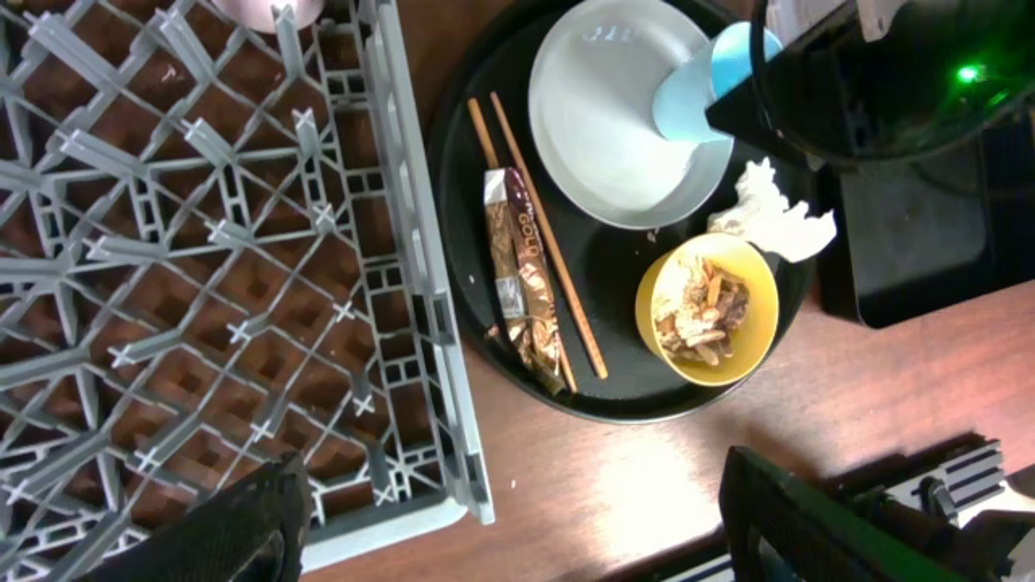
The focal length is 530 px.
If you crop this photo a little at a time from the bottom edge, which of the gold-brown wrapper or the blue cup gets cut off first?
the gold-brown wrapper
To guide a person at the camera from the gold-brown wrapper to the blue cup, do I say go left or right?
right
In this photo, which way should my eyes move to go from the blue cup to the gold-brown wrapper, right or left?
left
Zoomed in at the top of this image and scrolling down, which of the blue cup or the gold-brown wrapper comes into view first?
the blue cup
